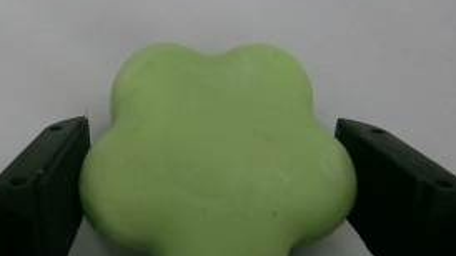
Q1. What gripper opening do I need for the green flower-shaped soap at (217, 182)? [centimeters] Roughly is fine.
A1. 5 centimeters

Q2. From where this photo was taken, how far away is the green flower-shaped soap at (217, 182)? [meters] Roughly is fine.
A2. 0.07 meters

